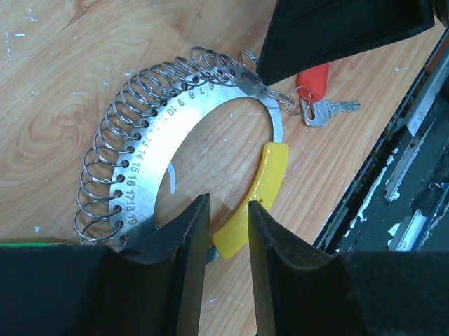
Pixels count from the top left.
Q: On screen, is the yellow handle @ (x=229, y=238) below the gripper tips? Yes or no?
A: Yes.
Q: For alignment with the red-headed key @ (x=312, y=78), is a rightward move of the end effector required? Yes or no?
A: yes
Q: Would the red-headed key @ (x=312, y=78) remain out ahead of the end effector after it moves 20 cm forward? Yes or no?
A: no
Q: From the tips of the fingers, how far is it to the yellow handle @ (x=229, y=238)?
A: The yellow handle @ (x=229, y=238) sits 0.025 m from the gripper's fingertips.
